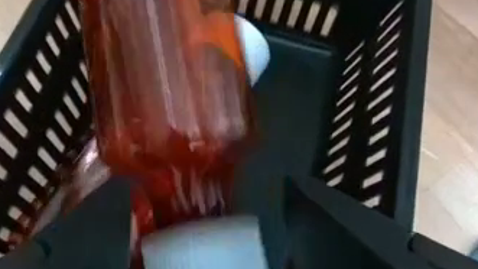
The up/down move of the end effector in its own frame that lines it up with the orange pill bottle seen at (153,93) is 2.5cm up.
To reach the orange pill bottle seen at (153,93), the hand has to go left.
